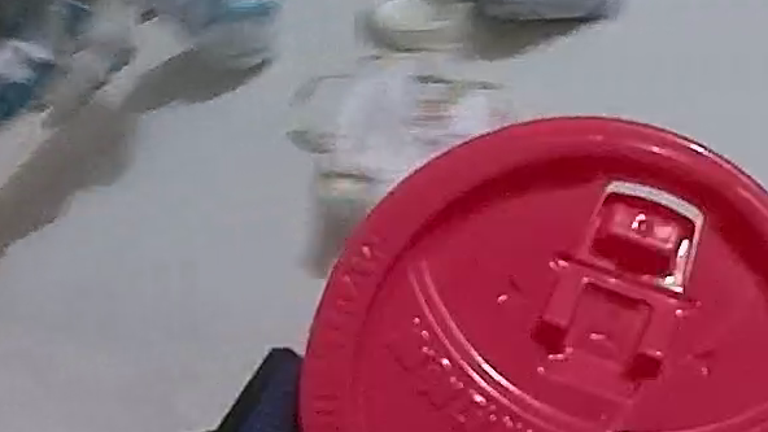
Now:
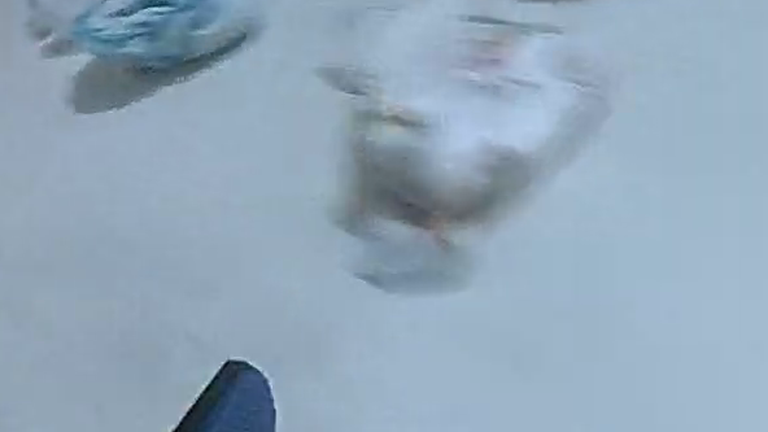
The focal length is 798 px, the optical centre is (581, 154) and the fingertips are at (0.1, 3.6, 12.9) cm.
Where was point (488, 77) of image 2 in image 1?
[435, 133]
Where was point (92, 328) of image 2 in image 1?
[99, 373]
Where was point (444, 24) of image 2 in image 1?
[396, 85]
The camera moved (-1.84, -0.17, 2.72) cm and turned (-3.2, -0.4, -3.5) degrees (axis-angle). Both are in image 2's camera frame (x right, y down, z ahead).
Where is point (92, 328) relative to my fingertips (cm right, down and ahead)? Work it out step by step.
In image 1: (99, 373)
Lens distortion: too large to triangulate
Depth ~ 22.0 cm
Right of the camera ~ -15.9 cm
Down from the camera ~ 5.7 cm
From the fingertips = (right, down, depth) - fingertips = (-15.9, 5.7, 22.0) - (0.1, 3.6, 12.9) = (-16.0, 2.1, 9.1) cm
Between the fingers? no
